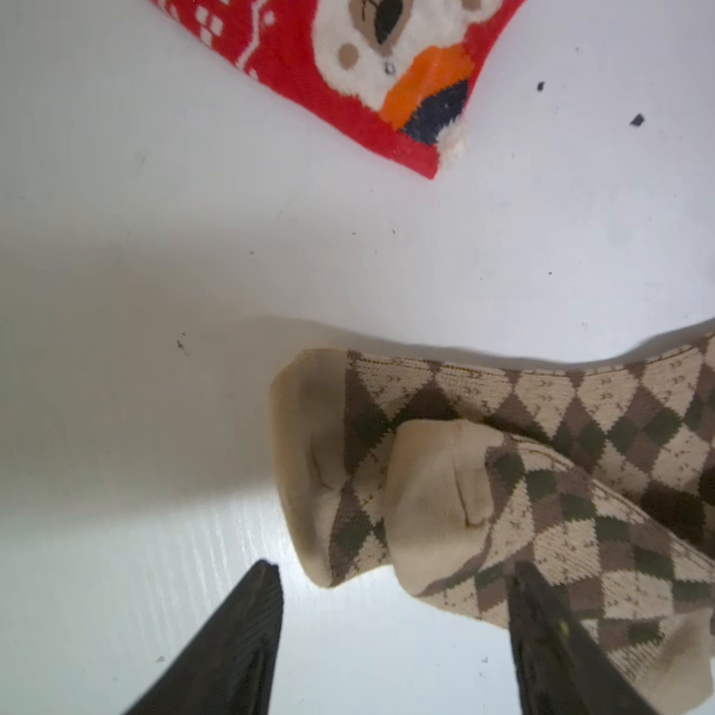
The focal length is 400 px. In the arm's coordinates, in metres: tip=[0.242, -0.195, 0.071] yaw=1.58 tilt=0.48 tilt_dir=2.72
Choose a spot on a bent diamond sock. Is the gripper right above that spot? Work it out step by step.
Bent diamond sock: pixel (379, 63)
Spot straight below the gripper: (364, 495)
Offset right in the image ≈ 0.003 m
Offset up in the image ≈ 0.137 m
Image right, in the arm's axes = (cos(yaw), sin(yaw)) = (cos(1.58), sin(1.58)) = (-0.009, 1.000)
Image up, in the arm's axes = (-sin(yaw), cos(yaw)) = (-1.000, -0.009)
Move = offset right × image right + offset up × image up = 0.003 × (-0.009, 1.000) + 0.137 × (-1.000, -0.009) = (-0.137, 0.002) m
Goal = tip + move = (0.242, -0.195) + (-0.137, 0.002) = (0.105, -0.193) m
Length of the move = √((-0.137)² + 0.002²) = 0.137 m
Lined up (within 0.02 m)? 0.137 ≥ 0.02, so no
